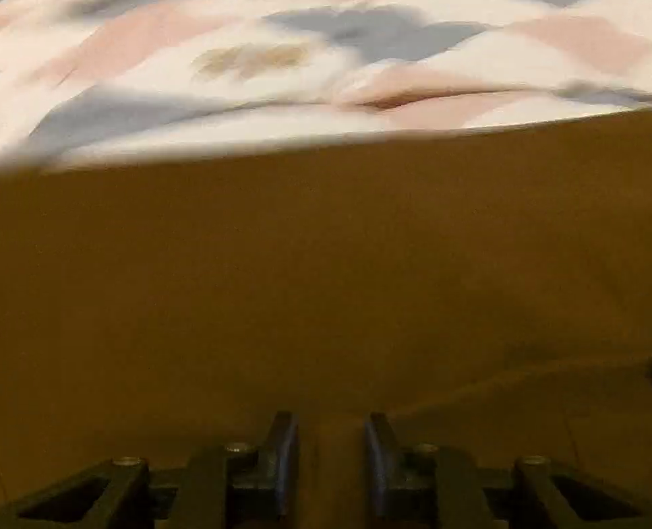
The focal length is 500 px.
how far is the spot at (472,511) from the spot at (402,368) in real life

Around 3.7 in, point to point.

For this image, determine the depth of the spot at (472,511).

Close to 2.9 in.

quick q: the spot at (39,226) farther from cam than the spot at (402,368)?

yes

